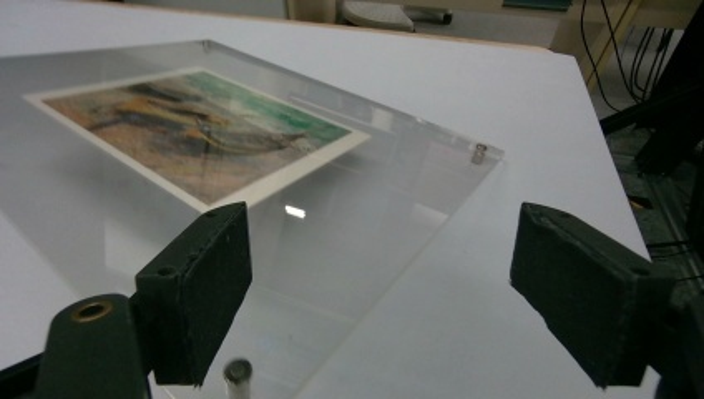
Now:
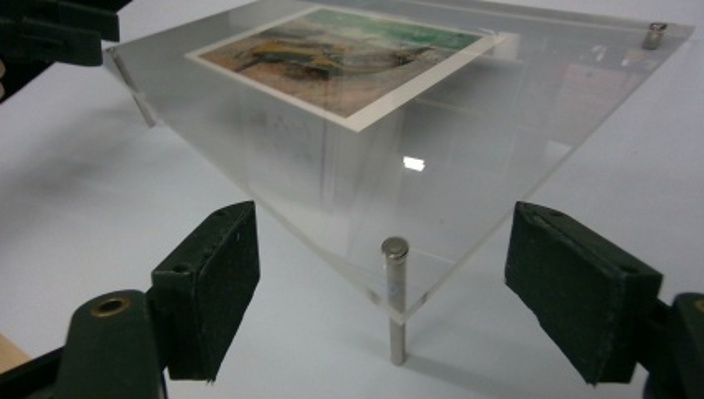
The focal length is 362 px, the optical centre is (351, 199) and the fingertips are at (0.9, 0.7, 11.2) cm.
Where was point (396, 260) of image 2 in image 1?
[237, 385]
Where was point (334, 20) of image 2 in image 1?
[214, 87]
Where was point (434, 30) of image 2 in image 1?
[309, 117]
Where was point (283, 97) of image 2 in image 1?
[141, 170]
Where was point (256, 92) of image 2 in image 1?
[110, 158]
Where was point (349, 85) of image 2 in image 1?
[218, 166]
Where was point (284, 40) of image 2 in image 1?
[156, 101]
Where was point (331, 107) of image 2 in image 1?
[194, 190]
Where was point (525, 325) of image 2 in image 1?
out of view
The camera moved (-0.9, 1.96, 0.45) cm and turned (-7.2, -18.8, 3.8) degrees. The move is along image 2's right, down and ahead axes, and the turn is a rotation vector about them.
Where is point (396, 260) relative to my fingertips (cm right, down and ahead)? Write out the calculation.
Match in image 1: (237, 385)
Lens distortion: small
Without the rotation = (237, 385) rotated by (7.2, 18.8, -3.8) degrees = (372, 327)
Parallax in y = 327 - 260 = 67 px
Pixels from centre = 327 - 199 = 128 px
Depth = (focal length × move down - pixels from centre × move ahead) / parallax = (362 × 1.96 - 128 × 0.45) / 67 = (709.52 - 57.6) / 67 = 651.92 / 67 = 9.7 cm
Right of the camera = (x - centre x) × depth / focal length = (396 - 351) × 9.7 / 362 = 1.2 cm
Down from the camera = (y - centre y) × depth / focal length = (260 - 199) × 9.7 / 362 = 1.6 cm
Offset = (right, down, depth) - fingertips = (1.2, 1.6, 9.7) - (0.9, 0.7, 11.2) = (0.3, 0.9, -1.5) cm
Would the fingertips close on that exact spot? yes
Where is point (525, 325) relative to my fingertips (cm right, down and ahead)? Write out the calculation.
Match in image 1: out of view, so can't triangulate
Estimated depth ≈ 13.9 cm
Right of the camera = (x - centre x) × depth / focal length = (525 - 351) × 13.9 / 362 = 6.7 cm
Down from the camera = (y - centre y) × depth / focal length = (325 - 199) × 13.9 / 362 = 4.8 cm
Offset = (right, down, depth) - fingertips = (6.7, 4.8, 13.9) - (0.9, 0.7, 11.2) = (5.8, 4.1, 2.7) cm
Would the fingertips close on that exact spot? no
